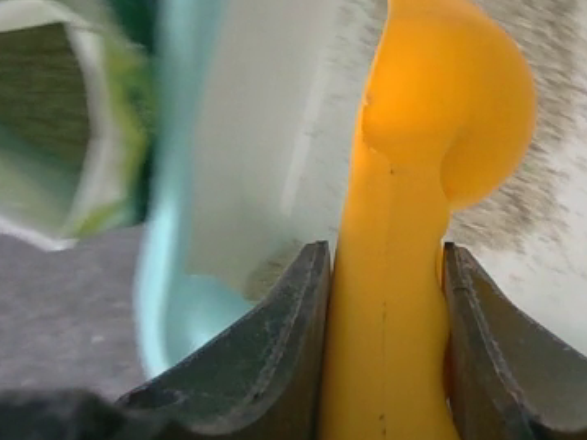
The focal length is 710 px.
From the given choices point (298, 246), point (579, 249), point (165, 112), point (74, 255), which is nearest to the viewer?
point (165, 112)

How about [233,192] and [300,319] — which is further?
[233,192]

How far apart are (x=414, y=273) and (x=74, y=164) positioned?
22.4 cm

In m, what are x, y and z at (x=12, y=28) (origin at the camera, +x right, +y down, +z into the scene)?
(-0.110, -0.076, 0.293)

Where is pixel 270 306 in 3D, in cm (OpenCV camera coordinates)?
(-0.3, 1.3, 11.1)

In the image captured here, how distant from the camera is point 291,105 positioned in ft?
1.497

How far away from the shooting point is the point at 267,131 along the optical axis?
45.3 centimetres

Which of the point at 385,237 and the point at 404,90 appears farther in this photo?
the point at 404,90

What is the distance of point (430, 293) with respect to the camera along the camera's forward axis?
4.92 inches

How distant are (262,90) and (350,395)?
0.347 meters

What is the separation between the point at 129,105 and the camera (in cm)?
31.7

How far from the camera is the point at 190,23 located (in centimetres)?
32.1

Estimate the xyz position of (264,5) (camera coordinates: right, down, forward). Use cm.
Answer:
(-1.6, -12.4, 40.6)

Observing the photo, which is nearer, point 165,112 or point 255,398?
point 255,398

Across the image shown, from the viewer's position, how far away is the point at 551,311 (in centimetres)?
39.4

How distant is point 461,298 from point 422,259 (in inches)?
0.81

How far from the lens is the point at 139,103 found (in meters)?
0.330

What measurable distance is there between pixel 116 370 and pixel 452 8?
483 millimetres

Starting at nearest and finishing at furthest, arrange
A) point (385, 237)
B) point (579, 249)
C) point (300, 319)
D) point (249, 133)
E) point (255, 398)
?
1. point (255, 398)
2. point (300, 319)
3. point (385, 237)
4. point (579, 249)
5. point (249, 133)

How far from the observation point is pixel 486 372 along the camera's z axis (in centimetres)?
8.2

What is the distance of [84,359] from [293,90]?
0.985 feet

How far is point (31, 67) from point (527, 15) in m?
0.253

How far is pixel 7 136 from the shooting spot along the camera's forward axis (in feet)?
1.005
